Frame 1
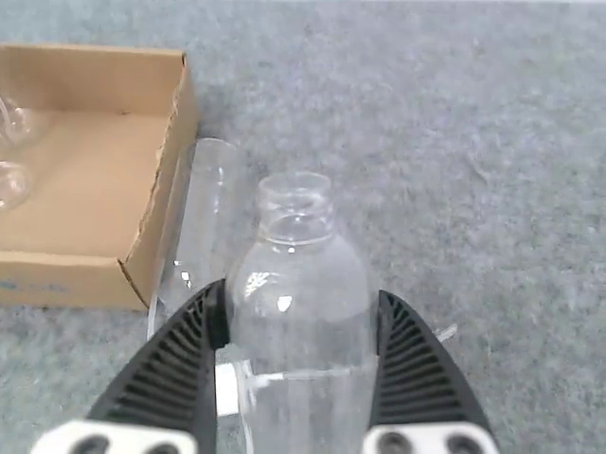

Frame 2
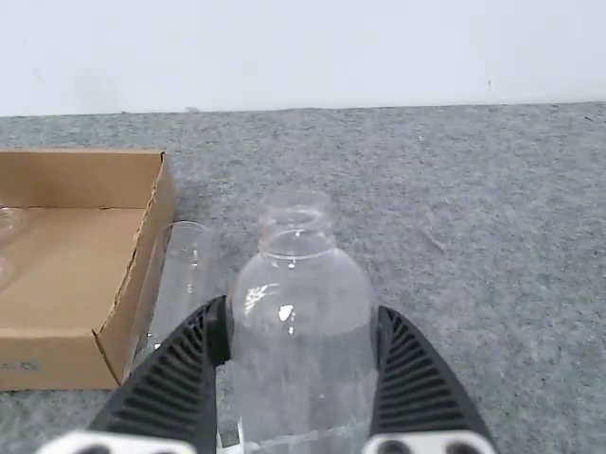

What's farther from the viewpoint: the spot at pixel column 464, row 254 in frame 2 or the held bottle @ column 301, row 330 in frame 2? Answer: spot at pixel column 464, row 254 in frame 2
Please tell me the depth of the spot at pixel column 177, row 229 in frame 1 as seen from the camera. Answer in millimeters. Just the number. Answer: 251
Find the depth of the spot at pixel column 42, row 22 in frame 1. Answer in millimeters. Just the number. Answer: 386
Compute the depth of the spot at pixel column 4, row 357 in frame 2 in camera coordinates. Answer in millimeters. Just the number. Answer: 201
